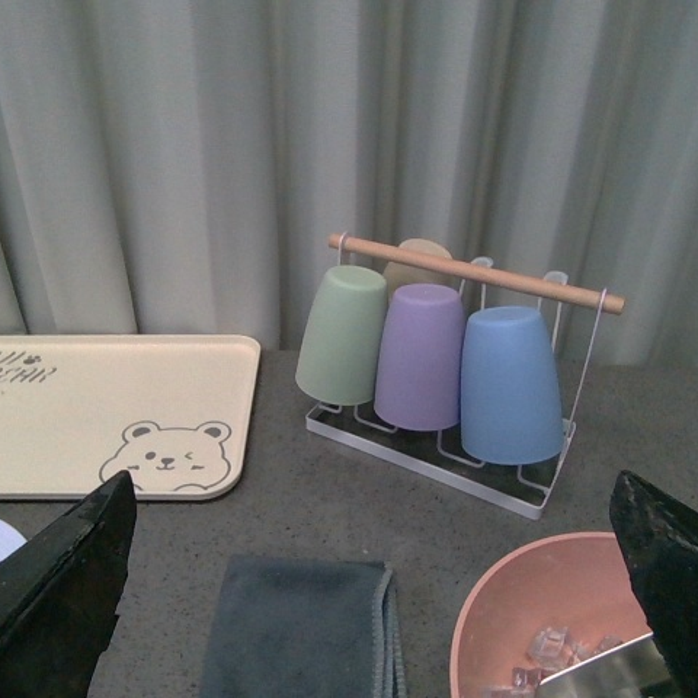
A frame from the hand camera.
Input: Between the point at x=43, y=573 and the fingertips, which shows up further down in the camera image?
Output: the point at x=43, y=573
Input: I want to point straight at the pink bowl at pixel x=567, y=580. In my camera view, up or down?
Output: down
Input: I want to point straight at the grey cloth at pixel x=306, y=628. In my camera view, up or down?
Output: down
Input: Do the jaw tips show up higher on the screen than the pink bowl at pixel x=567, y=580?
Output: yes
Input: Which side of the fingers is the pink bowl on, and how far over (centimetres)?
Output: right by 13.9 cm
